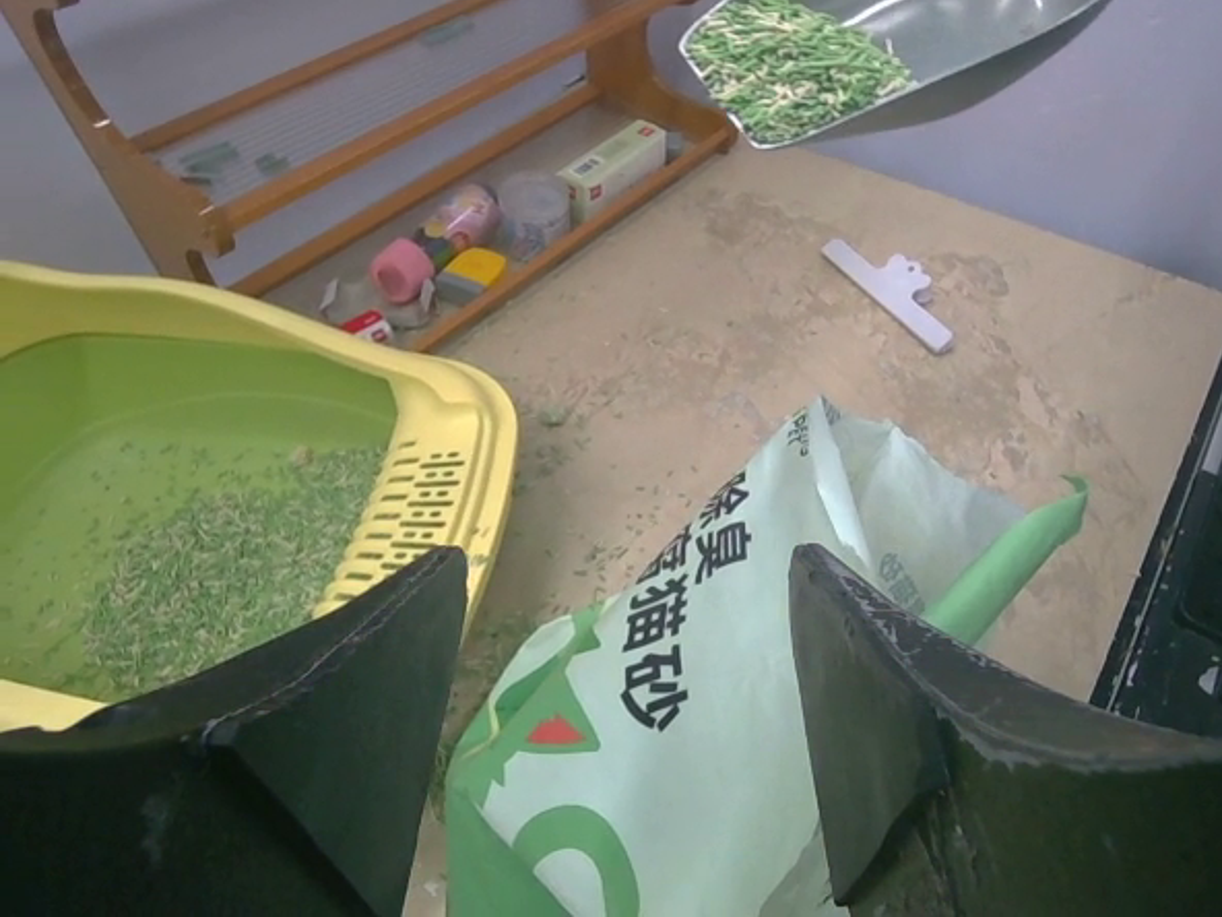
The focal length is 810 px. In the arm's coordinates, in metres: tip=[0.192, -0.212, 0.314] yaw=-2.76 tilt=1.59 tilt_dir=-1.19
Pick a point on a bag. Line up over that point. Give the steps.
Bag: pixel (630, 773)
Where the gripper would land: (653, 815)
Gap right in the picture ≈ -0.007 m
Gap up in the picture ≈ 0.014 m
Picture right, in the arm's axes = (cos(yaw), sin(yaw)) = (cos(-2.76), sin(-2.76)) = (-0.928, -0.372)
Picture up, in the arm's axes = (-sin(yaw), cos(yaw)) = (0.372, -0.928)
Move = gap right * picture right + gap up * picture up = -0.007 * (-0.928, -0.372) + 0.014 * (0.372, -0.928) = (0.012, -0.010) m
Target = tip + move = (0.192, -0.212) + (0.012, -0.010) = (0.204, -0.222) m
Length of the move = sqrt(0.012^2 + (-0.010)^2) = 0.016 m
Lined up before the move (within 0.02 m)? 0.016 < 0.02, so yes
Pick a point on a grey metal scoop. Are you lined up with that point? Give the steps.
Grey metal scoop: pixel (975, 3)
Where the gripper would land: (653, 815)
Gap right in the picture ≈ 0.110 m
Gap up in the picture ≈ 0.195 m
Picture right, in the arm's axes = (cos(yaw), sin(yaw)) = (cos(-2.76), sin(-2.76)) = (-0.928, -0.372)
Picture up, in the arm's axes = (-sin(yaw), cos(yaw)) = (0.372, -0.928)
Move = gap right * picture right + gap up * picture up = 0.110 * (-0.928, -0.372) + 0.195 * (0.372, -0.928) = (-0.030, -0.222) m
Target = tip + move = (0.192, -0.212) + (-0.030, -0.222) = (0.162, -0.434) m
Length of the move = sqrt((-0.030)^2 + (-0.222)^2) = 0.224 m
Lined up (within 0.02 m)? 0.224 >= 0.02, so no
